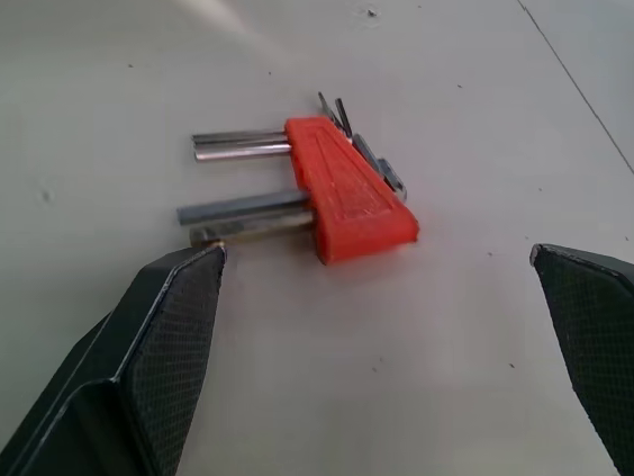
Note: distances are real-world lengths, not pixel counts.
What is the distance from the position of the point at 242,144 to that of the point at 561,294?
0.090 m

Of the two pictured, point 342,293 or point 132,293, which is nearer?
point 132,293

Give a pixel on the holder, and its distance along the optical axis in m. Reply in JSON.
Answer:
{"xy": [349, 196], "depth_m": 0.117}

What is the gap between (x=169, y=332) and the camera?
0.069 metres

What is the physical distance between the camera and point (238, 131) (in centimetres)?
13.2

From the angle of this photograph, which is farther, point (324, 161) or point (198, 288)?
point (324, 161)

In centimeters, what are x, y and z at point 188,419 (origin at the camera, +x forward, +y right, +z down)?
(7.6, -2.2, 3.1)

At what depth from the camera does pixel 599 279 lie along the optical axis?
3.04 inches

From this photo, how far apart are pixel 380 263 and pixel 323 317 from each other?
0.077 ft

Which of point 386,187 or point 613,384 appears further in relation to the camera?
point 386,187

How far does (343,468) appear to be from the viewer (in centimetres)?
9.4

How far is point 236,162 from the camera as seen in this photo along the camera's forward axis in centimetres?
12.9

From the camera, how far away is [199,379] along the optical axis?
0.081 metres

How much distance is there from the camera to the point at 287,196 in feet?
0.388

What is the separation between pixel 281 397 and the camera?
0.097 meters

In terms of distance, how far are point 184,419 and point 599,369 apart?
72mm

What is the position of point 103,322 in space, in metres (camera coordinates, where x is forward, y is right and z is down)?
(0.070, -0.034, 0.014)

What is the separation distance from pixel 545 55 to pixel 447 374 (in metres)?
0.171
